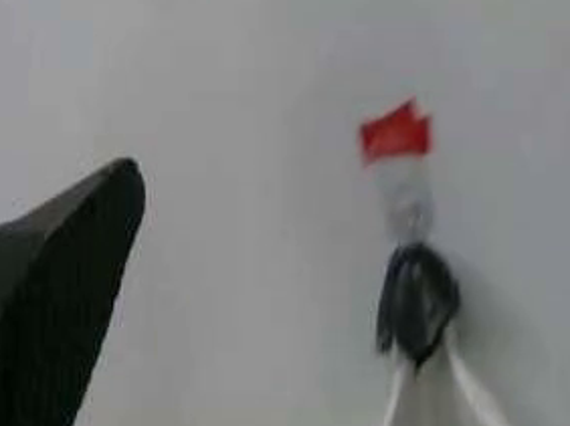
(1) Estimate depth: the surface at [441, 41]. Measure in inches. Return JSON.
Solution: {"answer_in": 19.4}
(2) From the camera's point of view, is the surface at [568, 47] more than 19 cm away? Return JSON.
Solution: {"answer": true}
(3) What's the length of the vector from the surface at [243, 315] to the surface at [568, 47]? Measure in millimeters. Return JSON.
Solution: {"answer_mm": 318}
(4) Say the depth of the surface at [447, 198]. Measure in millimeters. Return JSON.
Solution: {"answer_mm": 487}
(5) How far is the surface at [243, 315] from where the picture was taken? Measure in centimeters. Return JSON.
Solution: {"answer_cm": 59.1}
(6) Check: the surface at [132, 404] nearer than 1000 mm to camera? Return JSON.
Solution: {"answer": true}
